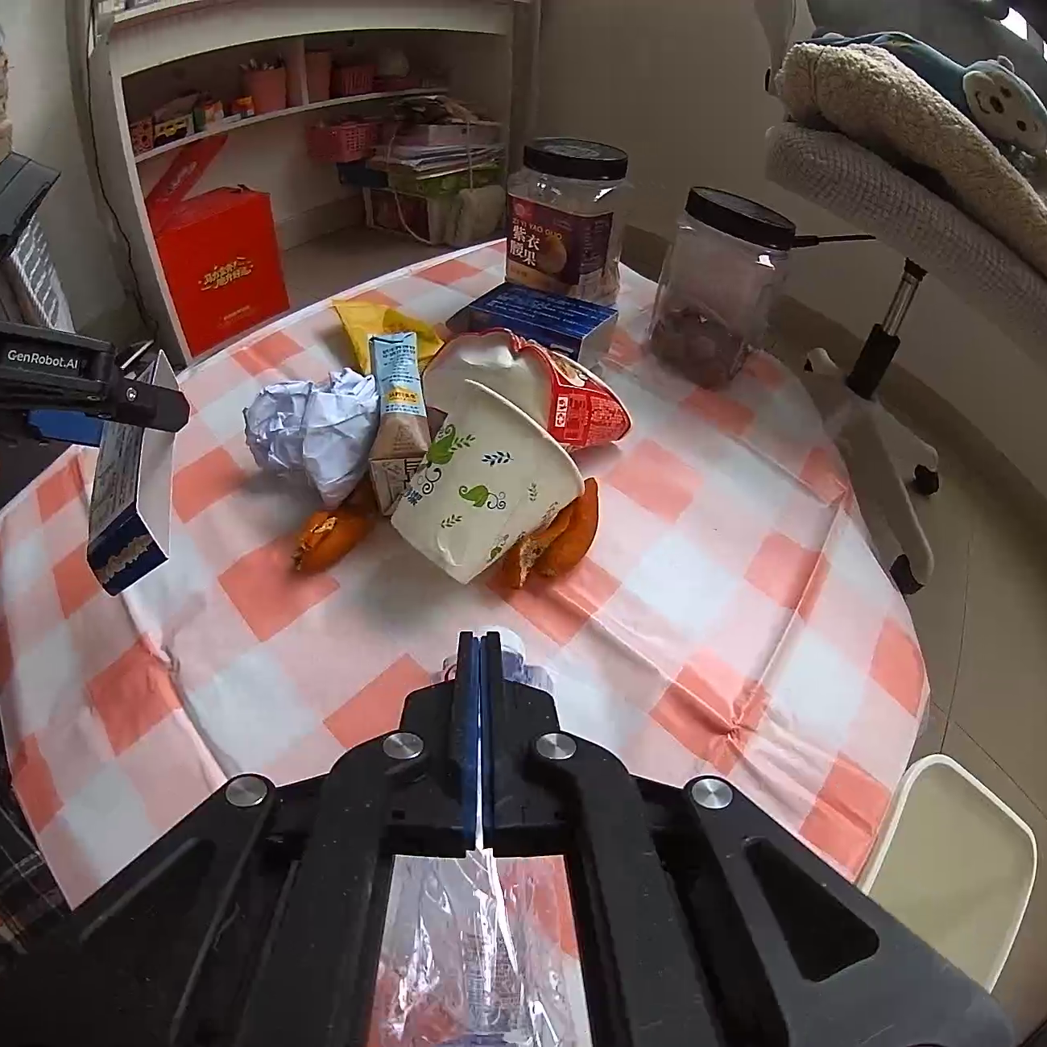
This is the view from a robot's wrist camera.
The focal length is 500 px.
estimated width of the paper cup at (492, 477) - 0.08 m
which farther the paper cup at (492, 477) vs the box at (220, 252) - The box
